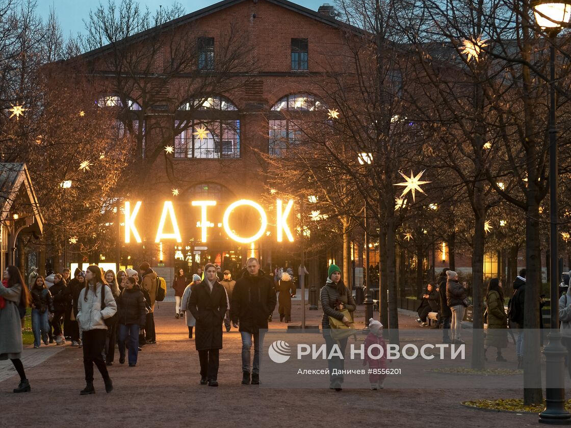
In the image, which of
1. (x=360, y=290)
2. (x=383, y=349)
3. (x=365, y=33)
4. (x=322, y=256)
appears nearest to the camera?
(x=383, y=349)

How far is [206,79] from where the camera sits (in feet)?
168

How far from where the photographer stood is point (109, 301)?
561 inches

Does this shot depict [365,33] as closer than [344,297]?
No

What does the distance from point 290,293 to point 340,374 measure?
65.5 ft

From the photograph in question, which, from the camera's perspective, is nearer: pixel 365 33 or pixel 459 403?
pixel 459 403

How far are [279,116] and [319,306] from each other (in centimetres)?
1119

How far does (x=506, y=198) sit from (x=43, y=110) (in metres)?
19.7

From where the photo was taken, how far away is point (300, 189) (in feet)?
98.2

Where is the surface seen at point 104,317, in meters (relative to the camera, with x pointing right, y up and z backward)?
(-2.55, -1.46, -14.00)

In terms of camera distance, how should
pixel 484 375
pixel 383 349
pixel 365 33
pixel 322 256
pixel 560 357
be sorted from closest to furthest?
pixel 560 357 → pixel 383 349 → pixel 484 375 → pixel 365 33 → pixel 322 256

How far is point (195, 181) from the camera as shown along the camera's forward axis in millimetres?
60339

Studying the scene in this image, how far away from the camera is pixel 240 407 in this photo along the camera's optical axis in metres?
12.1

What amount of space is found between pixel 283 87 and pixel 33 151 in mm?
42428

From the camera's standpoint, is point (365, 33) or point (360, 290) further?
point (360, 290)

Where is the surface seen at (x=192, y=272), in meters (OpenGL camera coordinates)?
(-5.95, -3.76, -63.62)

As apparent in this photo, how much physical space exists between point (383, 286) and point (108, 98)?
26.5m

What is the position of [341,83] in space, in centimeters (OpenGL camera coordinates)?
(146, 341, -2607)

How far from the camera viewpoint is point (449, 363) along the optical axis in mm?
18909

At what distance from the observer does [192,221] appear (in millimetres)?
58595

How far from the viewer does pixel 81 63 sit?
4320cm

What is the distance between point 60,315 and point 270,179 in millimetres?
17299

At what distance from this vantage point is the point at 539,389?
496 inches
